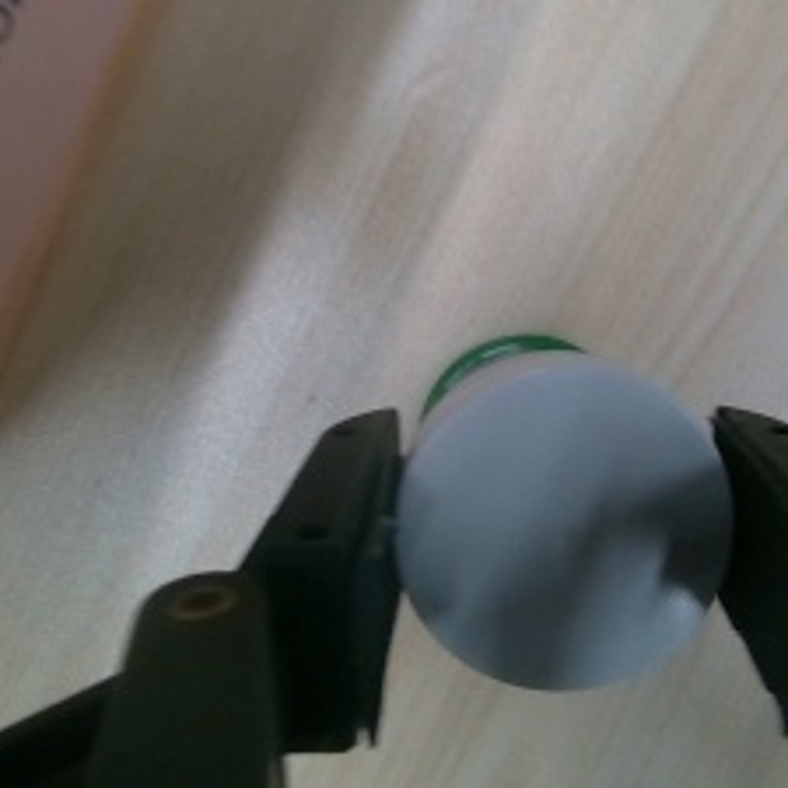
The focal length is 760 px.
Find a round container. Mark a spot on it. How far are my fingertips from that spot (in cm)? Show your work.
Where the fingertips would meet: pixel (548, 471), depth ≈ 11.4 cm
Round container: pixel (562, 509), depth ≈ 8.9 cm
Ahead = object depth - fingertip depth = 8.9 - 11.4 = -2.5 cm
Right of the fingertips ≈ 0.0 cm
Down from the fingertips ≈ 0.3 cm
Straight-line distance = √(ahead² + right² + down²) = √((-2.5)² + 0.0² + 0.3²) = 2.5 cm
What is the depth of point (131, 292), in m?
0.13
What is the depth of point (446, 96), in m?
0.13
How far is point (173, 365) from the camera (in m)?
0.14
